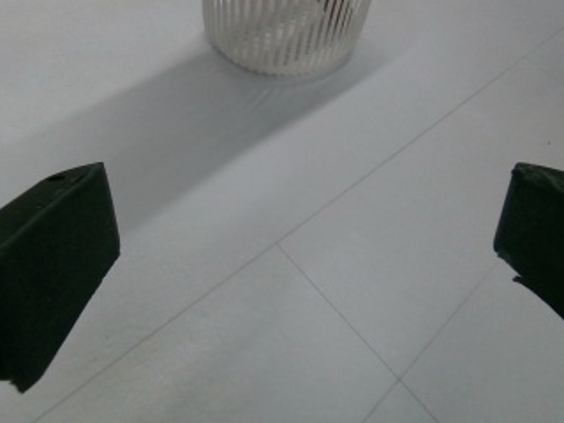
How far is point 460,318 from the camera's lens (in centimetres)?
21.0

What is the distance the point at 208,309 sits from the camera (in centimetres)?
19.1

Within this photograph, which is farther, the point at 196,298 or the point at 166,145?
the point at 166,145

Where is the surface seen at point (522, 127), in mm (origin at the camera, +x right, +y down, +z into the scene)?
(188, -66, 298)

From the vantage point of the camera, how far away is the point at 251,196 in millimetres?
227

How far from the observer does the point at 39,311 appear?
64mm

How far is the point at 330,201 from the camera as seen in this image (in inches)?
9.24

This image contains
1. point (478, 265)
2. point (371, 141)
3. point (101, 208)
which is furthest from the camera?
point (371, 141)

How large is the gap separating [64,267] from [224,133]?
18.8cm

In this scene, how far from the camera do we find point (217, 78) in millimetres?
270

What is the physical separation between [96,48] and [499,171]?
11.70 inches

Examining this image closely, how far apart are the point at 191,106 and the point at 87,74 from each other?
0.072m

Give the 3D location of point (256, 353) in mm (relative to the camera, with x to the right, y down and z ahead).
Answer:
(-12, 68, 184)

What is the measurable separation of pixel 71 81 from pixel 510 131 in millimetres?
317

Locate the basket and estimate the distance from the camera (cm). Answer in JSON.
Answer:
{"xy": [288, 34], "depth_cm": 24.6}

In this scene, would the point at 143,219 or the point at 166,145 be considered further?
the point at 166,145

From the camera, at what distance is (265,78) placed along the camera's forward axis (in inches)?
10.93

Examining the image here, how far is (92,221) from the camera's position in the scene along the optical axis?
3.03 inches
